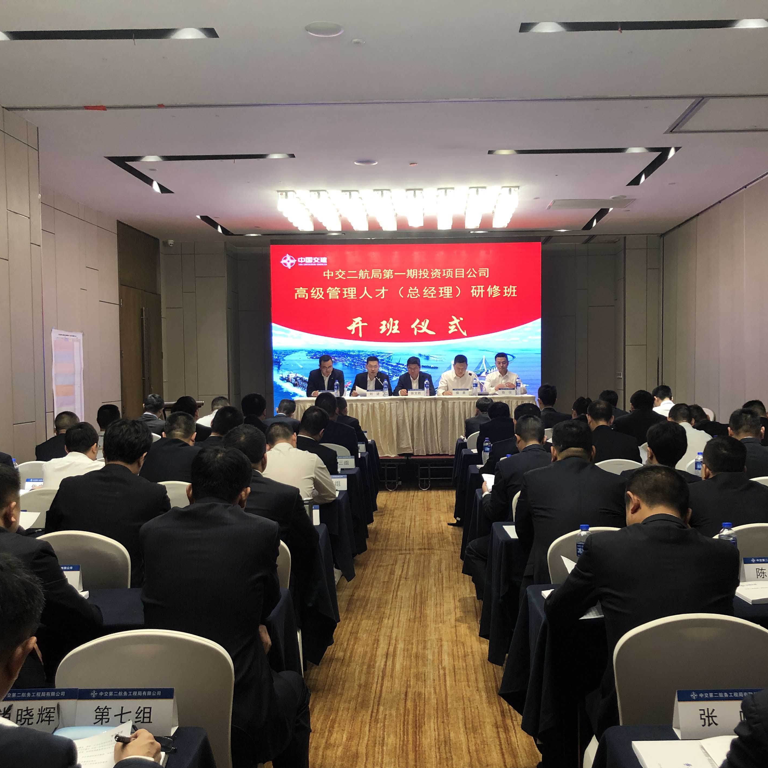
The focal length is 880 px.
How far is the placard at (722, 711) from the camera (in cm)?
180.3
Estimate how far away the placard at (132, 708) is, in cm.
184.6
